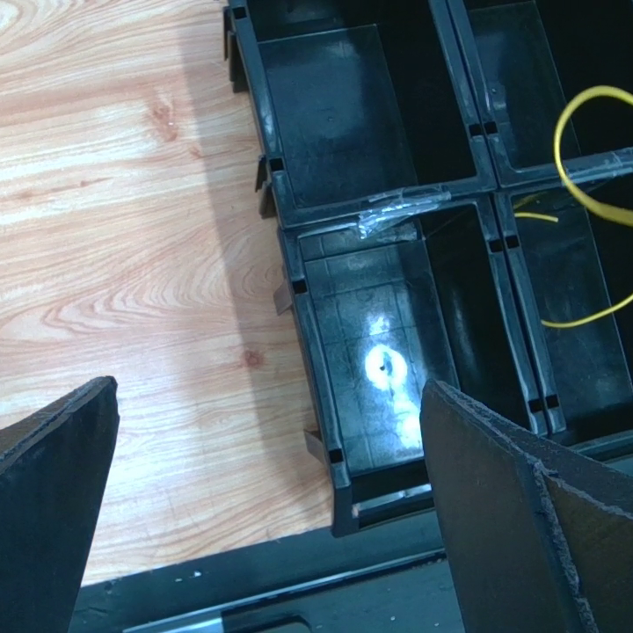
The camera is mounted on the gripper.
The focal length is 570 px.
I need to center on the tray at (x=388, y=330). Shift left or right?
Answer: Right for the tray at (x=388, y=330).
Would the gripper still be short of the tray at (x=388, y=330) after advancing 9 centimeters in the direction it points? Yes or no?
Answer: yes
